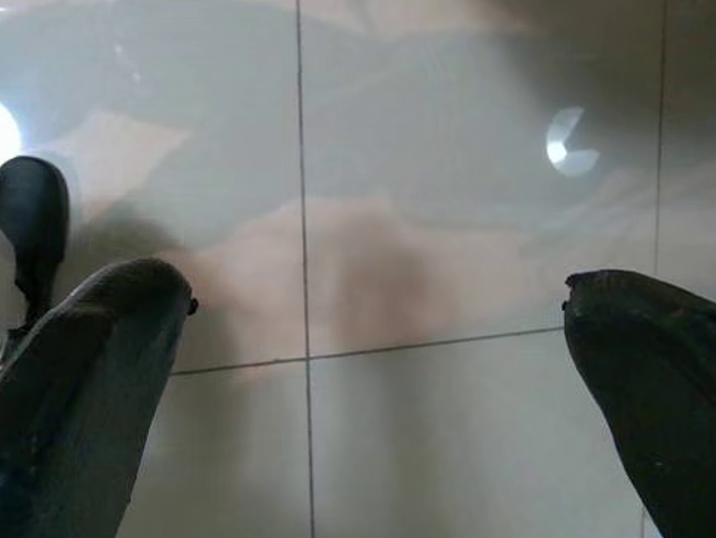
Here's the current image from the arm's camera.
- Check whether the distance from the camera to point 355,143 is below 120 cm.
1) Yes
2) No
- 1
- depth from camera for point 630,458
1) 13.1 cm
2) 9.1 cm
- 2
- From the camera's point of view, which is nearer: point 265,245 or point 602,332?
1) point 602,332
2) point 265,245
- 1
- what depth is point 45,79 at
1) 52.9 cm
2) 26.1 cm
- 1
- How far does the camera sit from point 633,104?
1) 169.1 cm
2) 82.4 cm
3) 40.1 cm
4) 347.2 cm
- 2
- What depth does the camera see point 675,375 at?
1) 3.8 cm
2) 2.7 cm
3) 7.7 cm
4) 5.4 cm
- 3
